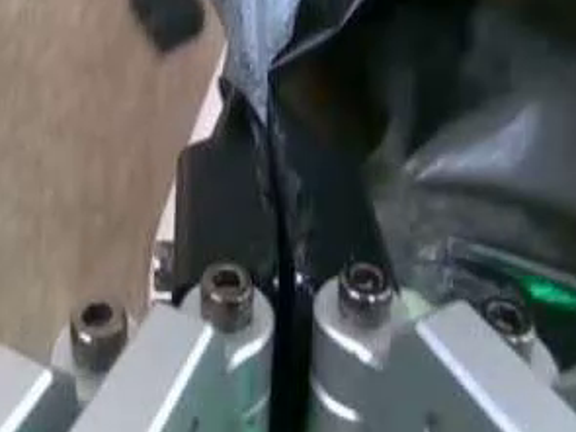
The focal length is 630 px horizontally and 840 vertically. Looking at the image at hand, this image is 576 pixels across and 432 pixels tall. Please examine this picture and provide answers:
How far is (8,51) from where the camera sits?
43.3 centimetres

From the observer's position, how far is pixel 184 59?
499 mm

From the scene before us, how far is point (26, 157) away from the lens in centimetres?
41.8

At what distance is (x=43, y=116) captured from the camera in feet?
1.419

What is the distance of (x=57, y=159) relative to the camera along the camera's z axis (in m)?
0.428

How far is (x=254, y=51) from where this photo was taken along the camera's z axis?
126mm

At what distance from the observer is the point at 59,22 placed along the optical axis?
1.501ft

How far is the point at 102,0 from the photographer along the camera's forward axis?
1.575 feet
